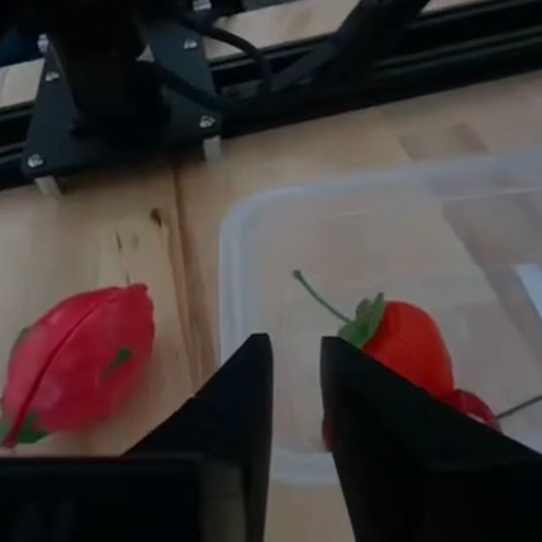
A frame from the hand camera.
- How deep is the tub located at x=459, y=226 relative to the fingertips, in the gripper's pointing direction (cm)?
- 13.5 cm.
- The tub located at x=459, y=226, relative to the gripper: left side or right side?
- Right.
